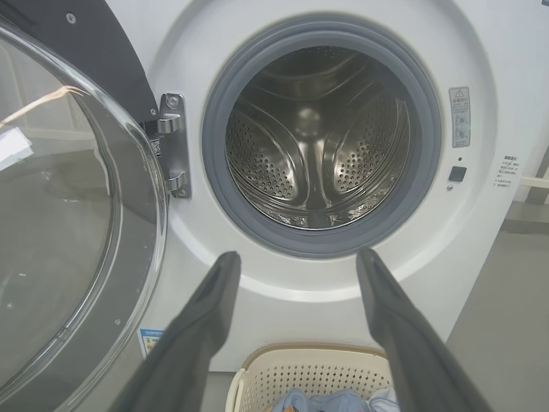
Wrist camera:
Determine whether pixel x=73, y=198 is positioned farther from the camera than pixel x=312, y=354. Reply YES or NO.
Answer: NO
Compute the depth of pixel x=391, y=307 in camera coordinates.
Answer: ~76 millimeters
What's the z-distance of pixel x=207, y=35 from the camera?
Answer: ~382 millimeters
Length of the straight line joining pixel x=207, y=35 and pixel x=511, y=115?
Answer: ~409 millimeters
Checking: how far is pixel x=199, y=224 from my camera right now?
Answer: ~485 millimeters
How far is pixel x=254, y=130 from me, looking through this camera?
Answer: ~452 millimeters
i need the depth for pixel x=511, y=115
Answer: ~382 millimeters
